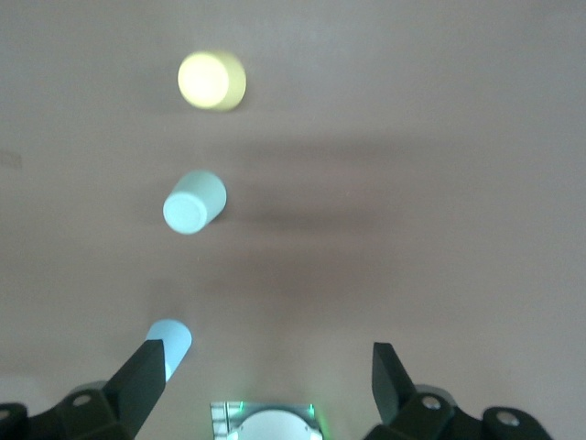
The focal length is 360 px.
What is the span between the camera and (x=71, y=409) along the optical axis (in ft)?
0.346

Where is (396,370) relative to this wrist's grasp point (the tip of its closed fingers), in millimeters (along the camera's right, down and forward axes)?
(46, -8, -42)

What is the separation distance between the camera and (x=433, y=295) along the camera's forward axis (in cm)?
58.0

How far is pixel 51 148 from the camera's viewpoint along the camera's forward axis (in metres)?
0.502

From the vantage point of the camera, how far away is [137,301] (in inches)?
23.31

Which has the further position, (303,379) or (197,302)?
(303,379)

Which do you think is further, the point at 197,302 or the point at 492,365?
the point at 492,365

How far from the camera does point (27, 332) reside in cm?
61.7

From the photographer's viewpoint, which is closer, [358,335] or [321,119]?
[321,119]

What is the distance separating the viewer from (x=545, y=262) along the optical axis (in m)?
0.557

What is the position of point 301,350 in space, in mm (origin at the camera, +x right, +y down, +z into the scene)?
(11, 228, 624)

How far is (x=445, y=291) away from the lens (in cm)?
57.8

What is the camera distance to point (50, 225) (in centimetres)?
54.4

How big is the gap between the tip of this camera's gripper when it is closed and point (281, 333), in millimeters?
467

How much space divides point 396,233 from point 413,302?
13.2cm

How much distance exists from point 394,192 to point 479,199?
0.128 m

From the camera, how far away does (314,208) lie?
52.9cm

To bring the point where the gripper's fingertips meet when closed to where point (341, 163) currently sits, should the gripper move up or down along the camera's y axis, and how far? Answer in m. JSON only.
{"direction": "up", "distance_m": 0.142}

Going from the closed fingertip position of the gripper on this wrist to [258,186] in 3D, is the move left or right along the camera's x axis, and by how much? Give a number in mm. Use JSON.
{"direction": "left", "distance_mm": 43}

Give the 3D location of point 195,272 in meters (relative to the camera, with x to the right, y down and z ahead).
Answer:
(-0.161, 0.083, 0.571)

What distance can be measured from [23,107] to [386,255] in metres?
0.562

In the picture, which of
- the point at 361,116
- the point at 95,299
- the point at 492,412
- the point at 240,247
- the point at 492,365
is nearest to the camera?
the point at 492,412

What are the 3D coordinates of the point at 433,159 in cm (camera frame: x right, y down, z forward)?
(19.6, -8.8, 50.0)

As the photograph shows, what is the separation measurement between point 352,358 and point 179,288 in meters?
0.324

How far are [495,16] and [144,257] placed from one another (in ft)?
1.946

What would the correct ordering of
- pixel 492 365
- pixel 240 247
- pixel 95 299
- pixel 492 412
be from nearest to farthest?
pixel 492 412, pixel 240 247, pixel 95 299, pixel 492 365

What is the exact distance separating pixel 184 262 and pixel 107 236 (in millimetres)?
125
